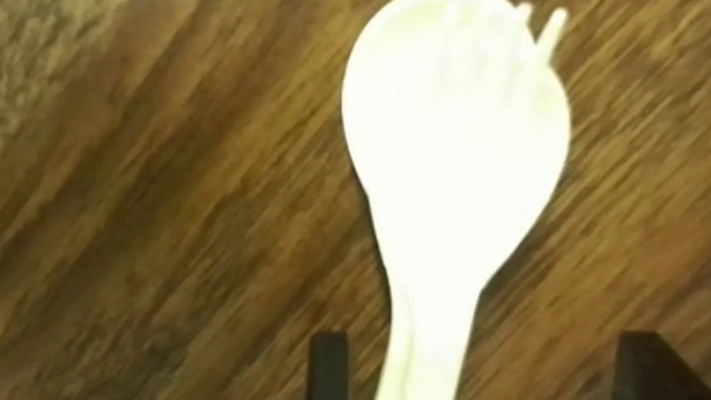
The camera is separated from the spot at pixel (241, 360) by 0.18 m.
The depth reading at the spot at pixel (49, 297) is 0.17 m.
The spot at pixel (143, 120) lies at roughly 0.17 m from the camera.
